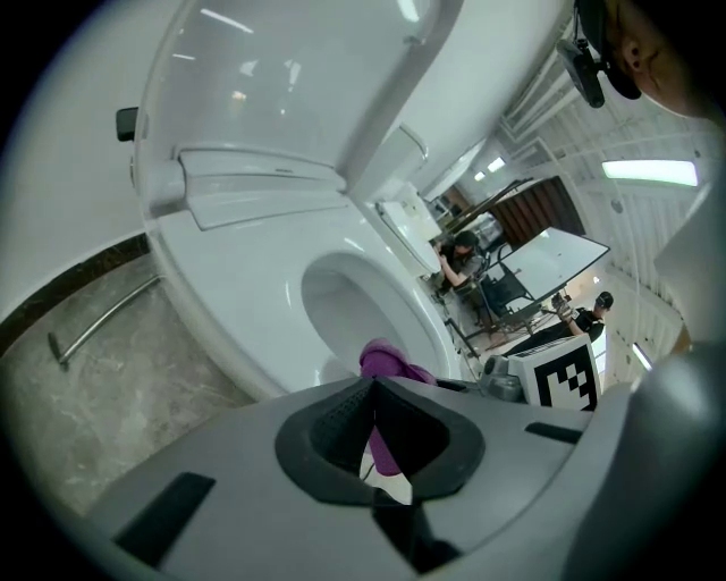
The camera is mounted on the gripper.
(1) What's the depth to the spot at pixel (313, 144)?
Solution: ~24.9 centimetres.
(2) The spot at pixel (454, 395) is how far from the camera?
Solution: ~7.6 centimetres.
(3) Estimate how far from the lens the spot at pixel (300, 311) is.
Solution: ~18.3 centimetres.
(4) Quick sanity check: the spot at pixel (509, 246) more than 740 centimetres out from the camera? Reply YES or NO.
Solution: NO.
